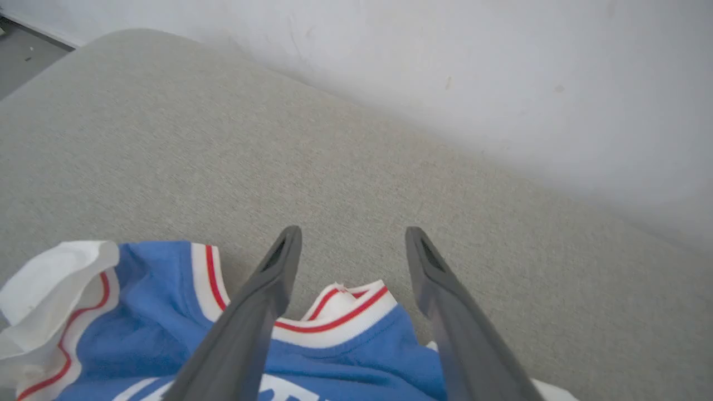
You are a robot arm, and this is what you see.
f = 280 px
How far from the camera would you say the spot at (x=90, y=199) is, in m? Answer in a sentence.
The depth is 0.248 metres.
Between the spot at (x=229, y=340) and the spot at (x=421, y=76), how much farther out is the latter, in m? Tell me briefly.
Roughly 0.326 metres.
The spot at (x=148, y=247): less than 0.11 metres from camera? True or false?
false
